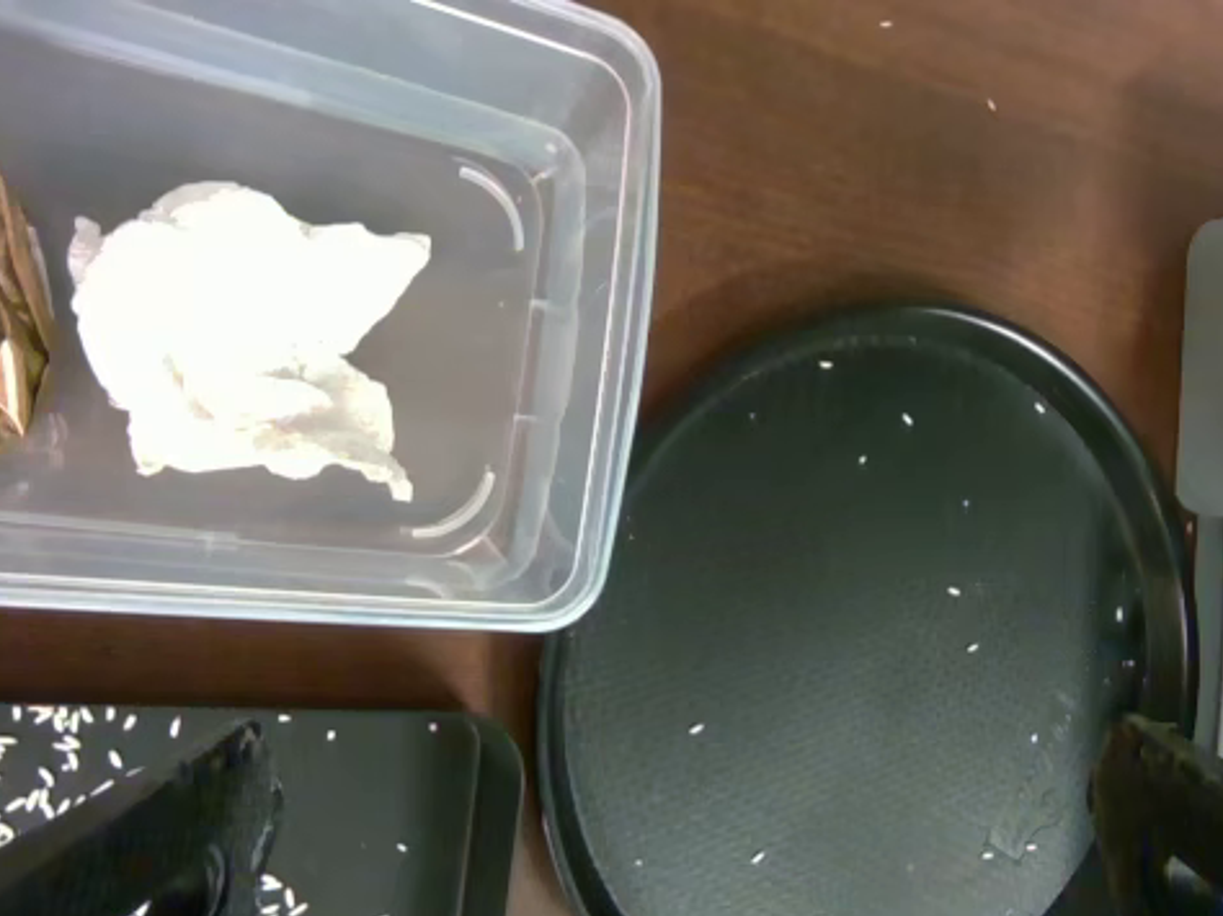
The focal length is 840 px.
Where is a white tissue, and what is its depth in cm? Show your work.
Position in the image: (254, 339)
Opposite edges: (232, 469), (259, 191)
Apparent size = √((259 − 232)² + (469 − 191)²) = 279 px
True size ≈ 9.3 cm
Depth = focal length × true size / apparent size = 840 × 9.3 / 279 = 28.0 cm
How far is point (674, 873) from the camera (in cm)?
36.1
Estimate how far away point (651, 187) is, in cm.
25.8
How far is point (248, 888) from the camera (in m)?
0.091
